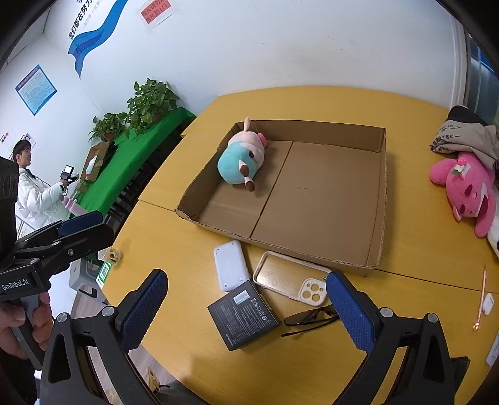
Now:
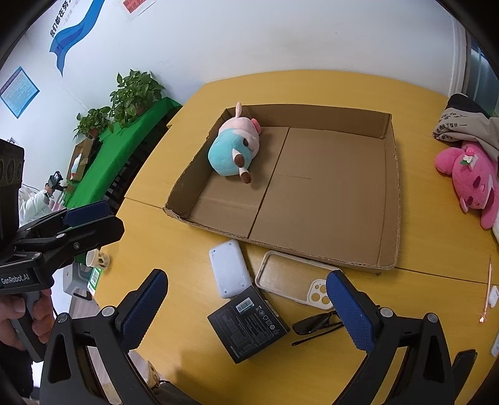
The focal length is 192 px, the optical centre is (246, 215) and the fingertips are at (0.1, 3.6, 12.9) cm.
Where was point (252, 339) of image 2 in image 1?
[246, 328]
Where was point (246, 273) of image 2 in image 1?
[245, 269]
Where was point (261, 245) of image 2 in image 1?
[260, 245]
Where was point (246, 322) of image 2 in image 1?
[241, 312]
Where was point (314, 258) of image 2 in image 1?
[306, 258]
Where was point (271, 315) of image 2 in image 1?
[264, 307]
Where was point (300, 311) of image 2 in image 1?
[292, 306]
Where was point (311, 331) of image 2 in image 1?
[299, 323]
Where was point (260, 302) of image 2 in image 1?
[255, 295]
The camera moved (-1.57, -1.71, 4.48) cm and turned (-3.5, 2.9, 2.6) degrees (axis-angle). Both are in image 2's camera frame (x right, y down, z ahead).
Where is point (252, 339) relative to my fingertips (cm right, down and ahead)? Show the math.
Match in image 1: (246, 328)
Lens distortion: too large to triangulate
Estimated depth ≈ 24.6 cm
Right of the camera ≈ 0.9 cm
Down from the camera ≈ 18.9 cm
Offset = (right, down, depth) - fingertips = (0.9, 18.9, 24.6) - (0.1, 3.6, 12.9) = (0.8, 15.3, 11.7) cm
Between the fingers? no
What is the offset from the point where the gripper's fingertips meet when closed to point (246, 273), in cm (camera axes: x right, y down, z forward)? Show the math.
Match in image 1: (245, 269)
Lens distortion: small
With the camera's turn undone = (245, 269) rotated by (3.5, -2.9, -2.6) degrees = (238, 257)
Disparity in y = 257 - 273 = -16 px
Pixels from centre = 257 - 215 = 42 px
Depth = (focal length · move down - pixels from centre · move ahead) / disparity = (192 · (-1.71) - 42 · 4.48) / (-16) = (-328.32 - 188.16) / (-16) = -516.48 / (-16) = 32.3 cm
Right of the camera ≈ -0.1 cm
Down from the camera ≈ 10.1 cm
Offset = (right, down, depth) - fingertips = (-0.1, 10.1, 32.3) - (0.1, 3.6, 12.9) = (-0.2, 6.5, 19.4) cm
Between the fingers? no
